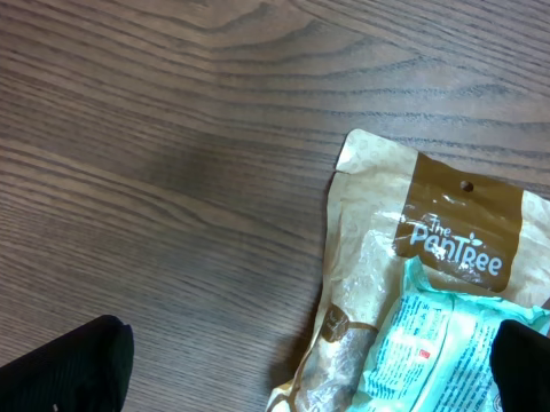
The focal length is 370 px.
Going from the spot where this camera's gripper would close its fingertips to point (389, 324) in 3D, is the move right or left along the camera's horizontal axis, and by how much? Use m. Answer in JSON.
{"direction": "right", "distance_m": 0.054}

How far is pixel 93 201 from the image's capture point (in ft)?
0.81

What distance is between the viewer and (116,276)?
25.4cm

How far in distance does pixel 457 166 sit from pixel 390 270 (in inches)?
3.07

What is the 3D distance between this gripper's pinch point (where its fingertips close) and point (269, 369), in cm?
18.1

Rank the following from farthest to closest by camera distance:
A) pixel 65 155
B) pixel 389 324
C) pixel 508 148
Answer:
1. pixel 65 155
2. pixel 508 148
3. pixel 389 324

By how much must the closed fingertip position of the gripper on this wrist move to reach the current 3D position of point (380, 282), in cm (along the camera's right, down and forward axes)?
(5.3, 0.9, 11.1)

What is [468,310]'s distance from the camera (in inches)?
6.97

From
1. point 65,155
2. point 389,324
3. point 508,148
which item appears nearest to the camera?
point 389,324

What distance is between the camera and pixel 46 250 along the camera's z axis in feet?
0.84

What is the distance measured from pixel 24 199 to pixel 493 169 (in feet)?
0.97

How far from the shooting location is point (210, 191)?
9.31 inches

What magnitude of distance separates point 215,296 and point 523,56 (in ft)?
0.78

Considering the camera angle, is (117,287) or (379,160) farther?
(117,287)

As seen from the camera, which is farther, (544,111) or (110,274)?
(110,274)

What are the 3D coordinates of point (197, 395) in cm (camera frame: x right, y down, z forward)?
(-5.4, 13.4, 26.7)

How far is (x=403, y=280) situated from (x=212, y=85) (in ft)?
0.51

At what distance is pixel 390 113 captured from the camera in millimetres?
217

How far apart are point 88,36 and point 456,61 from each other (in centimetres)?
21.5

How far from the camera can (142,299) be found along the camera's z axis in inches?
10.07

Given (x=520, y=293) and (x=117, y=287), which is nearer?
(x=520, y=293)

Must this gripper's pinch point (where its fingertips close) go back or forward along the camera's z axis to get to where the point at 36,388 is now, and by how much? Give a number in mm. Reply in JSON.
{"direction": "back", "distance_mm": 25}

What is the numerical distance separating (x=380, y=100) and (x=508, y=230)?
10.5 cm

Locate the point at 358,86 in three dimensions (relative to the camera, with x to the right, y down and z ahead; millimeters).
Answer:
(49, -70, 216)

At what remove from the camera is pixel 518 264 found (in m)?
0.20

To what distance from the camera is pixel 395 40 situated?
8.22 inches

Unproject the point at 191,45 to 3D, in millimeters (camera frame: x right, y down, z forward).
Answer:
(-48, -94, 221)
